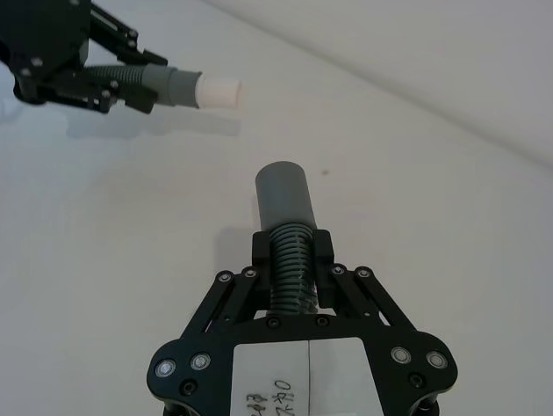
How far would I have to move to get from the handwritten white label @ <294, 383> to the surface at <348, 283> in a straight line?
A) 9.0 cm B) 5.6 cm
B
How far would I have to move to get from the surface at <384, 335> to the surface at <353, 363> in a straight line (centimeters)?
1.5 cm
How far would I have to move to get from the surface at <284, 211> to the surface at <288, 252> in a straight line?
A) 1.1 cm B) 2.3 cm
B
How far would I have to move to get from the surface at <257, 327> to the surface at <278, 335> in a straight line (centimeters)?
0.7 cm
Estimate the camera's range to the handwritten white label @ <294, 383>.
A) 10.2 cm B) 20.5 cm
A
